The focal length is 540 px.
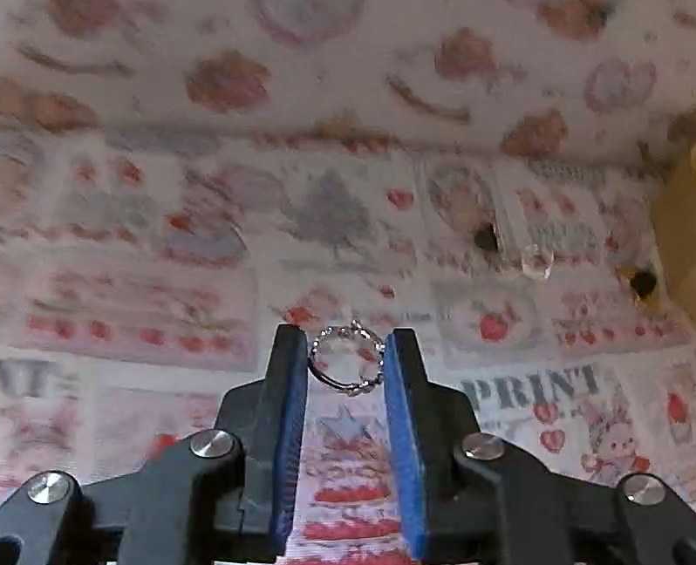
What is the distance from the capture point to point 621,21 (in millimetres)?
163

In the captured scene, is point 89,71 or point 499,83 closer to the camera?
point 89,71

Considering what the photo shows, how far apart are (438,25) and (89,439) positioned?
167mm

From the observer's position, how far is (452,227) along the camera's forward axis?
19.8 cm

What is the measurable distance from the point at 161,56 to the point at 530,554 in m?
0.172

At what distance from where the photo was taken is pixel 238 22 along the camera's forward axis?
0.503 ft

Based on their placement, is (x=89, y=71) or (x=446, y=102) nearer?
(x=89, y=71)

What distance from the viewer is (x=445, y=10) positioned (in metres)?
0.158

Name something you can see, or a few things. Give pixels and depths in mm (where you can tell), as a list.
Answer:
- small silver ring (347, 369)
- clear ring (535, 262)
- gold-and-black ring (639, 283)
- dark earring (485, 240): 198 mm

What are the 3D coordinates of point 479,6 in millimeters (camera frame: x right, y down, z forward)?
(44, -90, 157)

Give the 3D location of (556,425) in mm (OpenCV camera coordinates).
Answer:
(68, 49, 163)

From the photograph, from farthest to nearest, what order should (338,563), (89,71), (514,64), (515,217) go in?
(515,217) > (514,64) > (89,71) > (338,563)

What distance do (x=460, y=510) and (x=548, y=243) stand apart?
15.3cm

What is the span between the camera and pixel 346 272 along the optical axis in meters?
0.178

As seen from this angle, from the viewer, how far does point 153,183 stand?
0.177m

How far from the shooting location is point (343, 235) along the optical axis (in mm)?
185

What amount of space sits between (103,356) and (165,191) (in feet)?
0.208

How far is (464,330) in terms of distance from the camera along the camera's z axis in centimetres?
17.7
